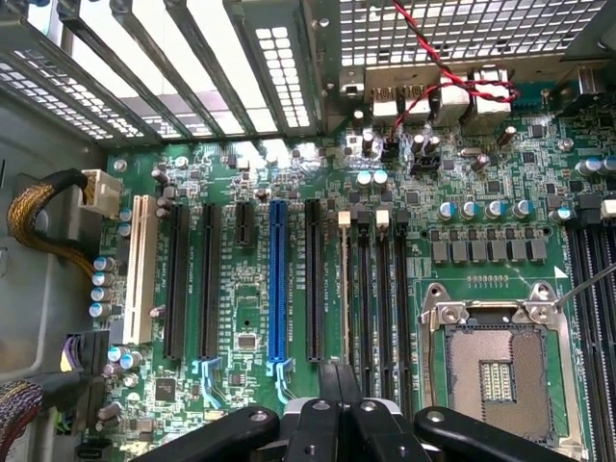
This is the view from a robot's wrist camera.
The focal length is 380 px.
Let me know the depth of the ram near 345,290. 21.0 centimeters
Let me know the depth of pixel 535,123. 22.0 centimeters
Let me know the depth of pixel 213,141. 24.0 centimeters
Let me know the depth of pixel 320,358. 20.6 centimeters
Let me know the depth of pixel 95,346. 21.4 centimeters
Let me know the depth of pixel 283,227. 21.9 centimeters
